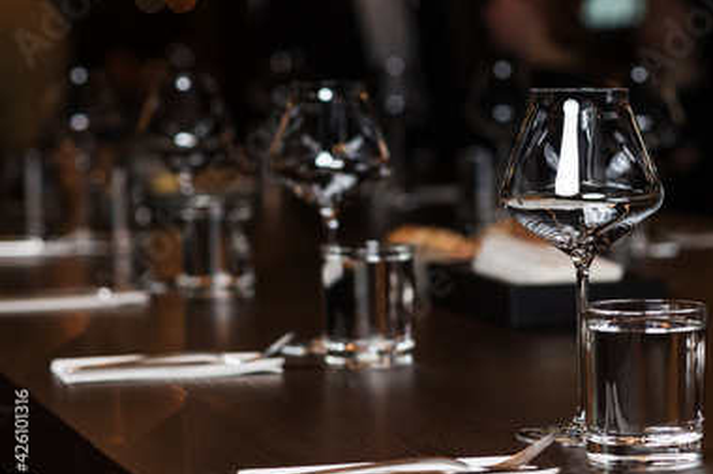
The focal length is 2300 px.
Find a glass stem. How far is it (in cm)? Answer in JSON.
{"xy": [582, 341], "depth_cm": 133.4}
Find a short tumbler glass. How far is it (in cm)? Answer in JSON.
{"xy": [646, 383], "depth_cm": 130.6}
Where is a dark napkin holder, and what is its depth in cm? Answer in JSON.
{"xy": [526, 296], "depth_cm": 183.2}
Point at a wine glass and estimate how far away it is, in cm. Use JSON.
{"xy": [580, 190], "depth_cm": 133.8}
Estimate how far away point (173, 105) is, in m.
2.160
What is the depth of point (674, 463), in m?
1.299
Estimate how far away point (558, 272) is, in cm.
185.6
